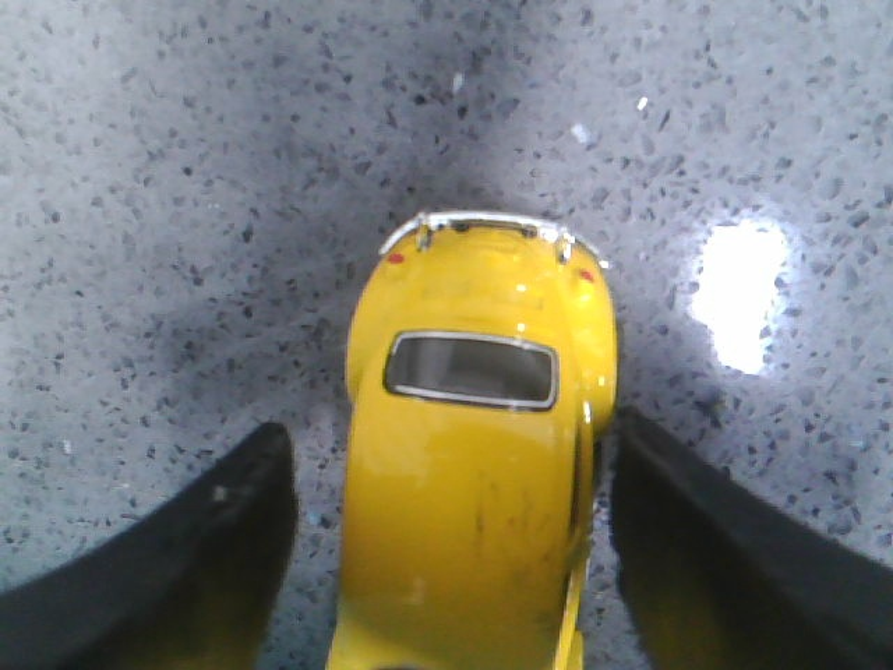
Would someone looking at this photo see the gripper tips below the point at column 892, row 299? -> yes
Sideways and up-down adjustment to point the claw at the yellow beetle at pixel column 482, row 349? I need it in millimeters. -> right: 5 mm, then up: 30 mm
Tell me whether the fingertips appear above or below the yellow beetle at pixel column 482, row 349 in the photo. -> below
